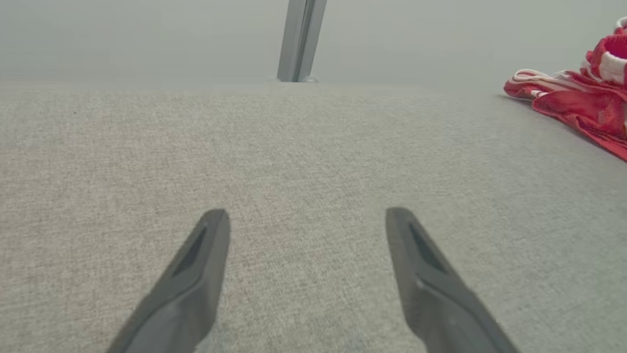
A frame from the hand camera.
The spot at pixel (510, 201) or the spot at pixel (512, 144), farther from camera? Tell me briefly.
=> The spot at pixel (512, 144) is deeper.
distance camera the spot at pixel (208, 48)
Tell me briefly.
=> About 59.0 centimeters.
Is the distance from the camera to the spot at pixel (551, 290) smaller than the distance from the camera to the spot at pixel (327, 93)? Answer yes or no.
=> yes
Report the depth value at the spot at pixel (585, 322). Tell me briefly.
=> 16.5 centimeters from the camera.
For the log: distance between the spot at pixel (512, 144) and the spot at pixel (327, 93)? Tell me briefly.
=> Estimated: 15.1 centimeters.
What depth would a depth sensor at the camera report for the spot at pixel (4, 14)? Tell me briefly.
=> 46.1 centimeters, roughly.
Distance, the spot at pixel (551, 290) to the spot at pixel (4, 14)? Tell me briefly.
=> Close to 60.5 centimeters.
